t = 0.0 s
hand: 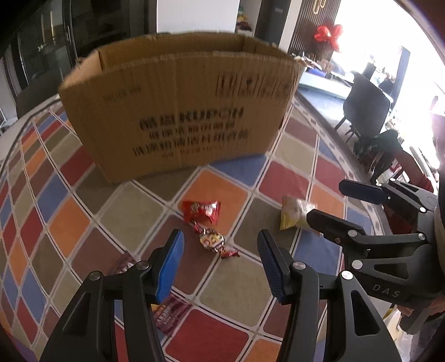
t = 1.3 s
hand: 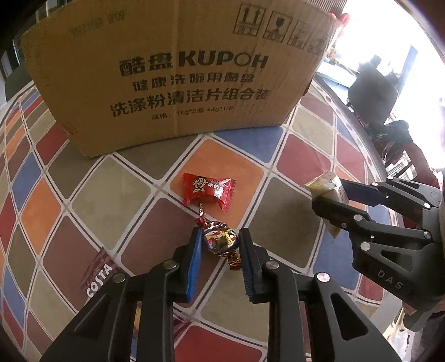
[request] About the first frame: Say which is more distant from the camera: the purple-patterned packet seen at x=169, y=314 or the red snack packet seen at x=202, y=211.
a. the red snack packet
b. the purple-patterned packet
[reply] a. the red snack packet
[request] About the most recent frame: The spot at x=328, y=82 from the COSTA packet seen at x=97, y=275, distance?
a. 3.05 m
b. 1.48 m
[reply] a. 3.05 m
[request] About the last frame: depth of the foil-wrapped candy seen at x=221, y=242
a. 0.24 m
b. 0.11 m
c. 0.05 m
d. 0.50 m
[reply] b. 0.11 m
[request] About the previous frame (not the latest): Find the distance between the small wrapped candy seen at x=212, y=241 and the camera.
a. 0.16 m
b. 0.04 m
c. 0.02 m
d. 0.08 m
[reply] a. 0.16 m
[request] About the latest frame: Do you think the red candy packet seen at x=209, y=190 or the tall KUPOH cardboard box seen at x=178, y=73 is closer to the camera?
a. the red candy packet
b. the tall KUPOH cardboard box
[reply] b. the tall KUPOH cardboard box
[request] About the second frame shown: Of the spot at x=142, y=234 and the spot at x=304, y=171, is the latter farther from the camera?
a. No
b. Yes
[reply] b. Yes
